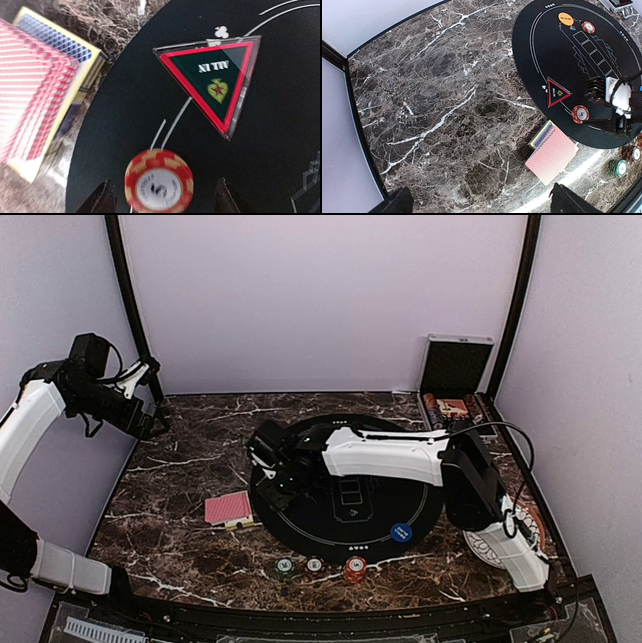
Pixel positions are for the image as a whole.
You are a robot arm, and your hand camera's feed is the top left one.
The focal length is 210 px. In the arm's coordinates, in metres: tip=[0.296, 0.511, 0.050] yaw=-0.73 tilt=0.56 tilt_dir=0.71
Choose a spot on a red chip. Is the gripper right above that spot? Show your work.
Red chip: at (158, 185)
Spot straight below the gripper: (162, 179)
Gap right in the picture ≈ -0.002 m
Gap up in the picture ≈ -0.003 m
Picture right, in the arm's axes = (cos(yaw), sin(yaw)) = (cos(-0.73), sin(-0.73)) = (0.745, -0.667)
Picture up, in the arm's axes = (-sin(yaw), cos(yaw)) = (0.667, 0.745)
Move = gap right × picture right + gap up × picture up = -0.002 × (0.745, -0.667) + (-0.003) × (0.667, 0.745) = (-0.003, -0.001) m
New position = tip + move = (0.296, 0.511) + (-0.003, -0.001) = (0.293, 0.510) m
Length of the move = √((-0.003)² + (-0.001)²) = 0.003 m
Lined up (within 0.02 m)? 0.003 < 0.02, so yes
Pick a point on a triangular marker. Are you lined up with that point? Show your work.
Triangular marker: at (213, 82)
Spot straight below the gripper: (162, 179)
Gap right in the picture ≈ 0.032 m
Gap up in the picture ≈ 0.058 m
Picture right, in the arm's axes = (cos(yaw), sin(yaw)) = (cos(-0.73), sin(-0.73)) = (0.745, -0.667)
Picture up, in the arm's axes = (-sin(yaw), cos(yaw)) = (0.667, 0.745)
Move = gap right × picture right + gap up × picture up = 0.032 × (0.745, -0.667) + 0.058 × (0.667, 0.745) = (0.063, 0.022) m
New position = tip + move = (0.296, 0.511) + (0.063, 0.022) = (0.359, 0.533) m
Length of the move = √(0.063² + 0.022²) = 0.067 m
Lined up (within 0.02 m)? 0.067 ≥ 0.02, so no
